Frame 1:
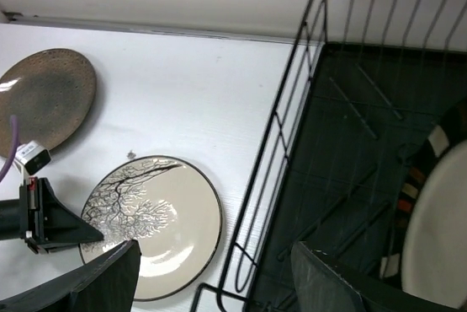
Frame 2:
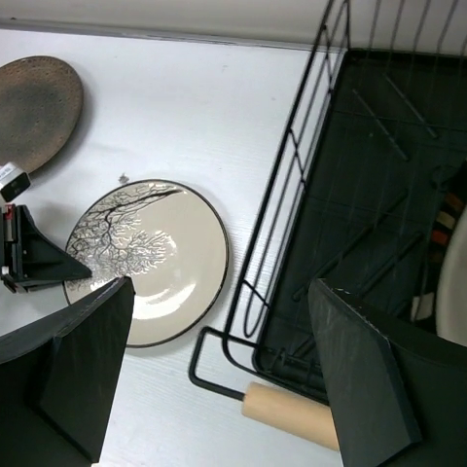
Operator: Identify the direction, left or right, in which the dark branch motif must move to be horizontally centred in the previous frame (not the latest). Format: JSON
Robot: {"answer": "right"}
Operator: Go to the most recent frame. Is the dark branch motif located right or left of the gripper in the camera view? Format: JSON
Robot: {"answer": "left"}
